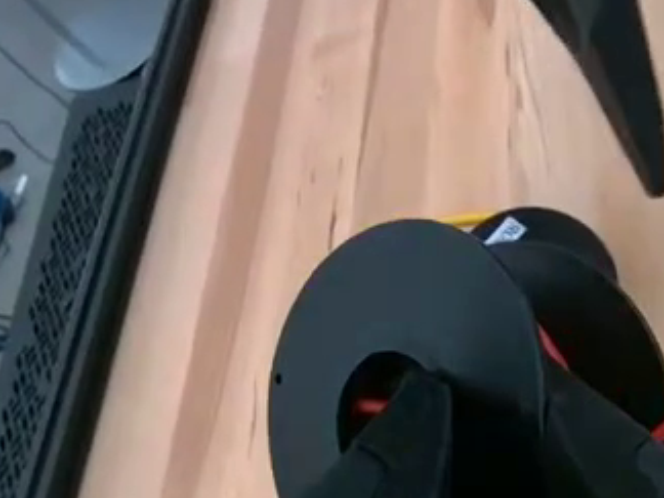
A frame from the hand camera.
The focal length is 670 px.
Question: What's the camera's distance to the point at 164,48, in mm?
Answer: Maybe 488 mm.

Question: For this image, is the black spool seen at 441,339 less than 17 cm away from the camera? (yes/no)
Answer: yes

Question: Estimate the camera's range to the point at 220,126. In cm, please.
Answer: The camera is 44.8 cm from the point at 220,126.

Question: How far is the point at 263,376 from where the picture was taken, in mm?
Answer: Maybe 344 mm.

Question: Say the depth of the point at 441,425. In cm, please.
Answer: Maybe 7.6 cm.

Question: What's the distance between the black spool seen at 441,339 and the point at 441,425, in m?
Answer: Looks like 0.024 m.

